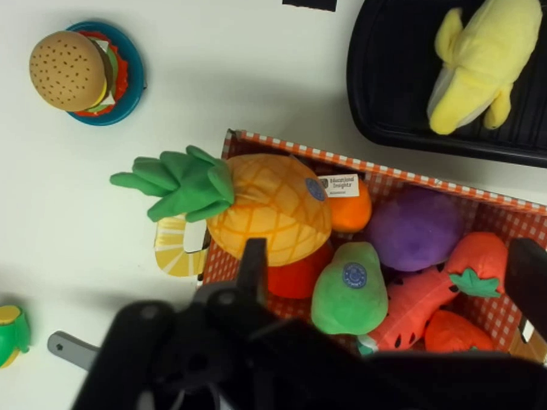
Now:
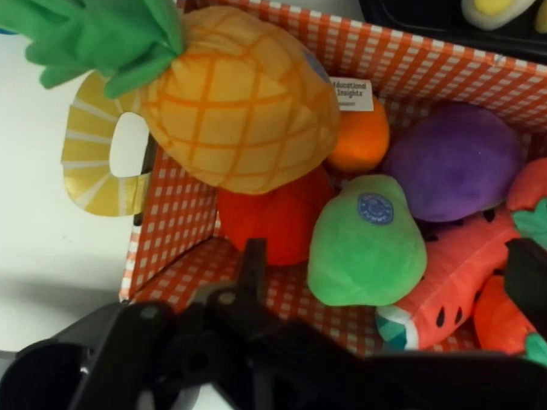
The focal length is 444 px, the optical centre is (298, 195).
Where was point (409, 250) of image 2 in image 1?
[374, 305]
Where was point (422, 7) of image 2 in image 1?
[399, 108]
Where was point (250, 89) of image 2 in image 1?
[274, 224]
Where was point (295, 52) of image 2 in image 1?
[301, 189]
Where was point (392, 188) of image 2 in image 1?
[369, 255]
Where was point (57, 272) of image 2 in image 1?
[133, 289]
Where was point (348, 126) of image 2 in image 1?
[341, 206]
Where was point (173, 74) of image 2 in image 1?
[228, 216]
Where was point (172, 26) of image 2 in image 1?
[228, 192]
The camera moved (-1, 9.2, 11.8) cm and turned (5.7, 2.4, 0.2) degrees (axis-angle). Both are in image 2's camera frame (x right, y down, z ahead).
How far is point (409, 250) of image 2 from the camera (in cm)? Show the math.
Match in image 1: (374, 305)
Lens distortion: small
Corrected for the turn = (374, 305) rotated by (-5.7, -2.4, -0.2) degrees = (357, 352)
Shift in y = 352 - 250 = 102 px
Pixels from centre = 352 - 195 = 157 px
Depth = (focal length * move down - pixels from centre * move ahead) / shift = (444 * 9.2 - 157 * 11.8) / 102 = (4084.8 - 1852.6) / 102 = 2232.2 / 102 = 21.9 cm
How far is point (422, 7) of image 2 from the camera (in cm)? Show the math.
Match in image 1: (399, 108)
Lens distortion: small
Corrected for the turn = (399, 108) rotated by (-5.7, -2.4, -0.2) degrees = (378, 153)
Shift in y = 153 - 7 = 146 px
Pixels from centre = 153 - 195 = -42 px
Depth = (focal length * move down - pixels from centre * move ahead) / shift = (444 * 9.2 - (-42) * 11.8) / 146 = (4084.8 - (-495.6)) / 146 = 4580.4 / 146 = 31.4 cm
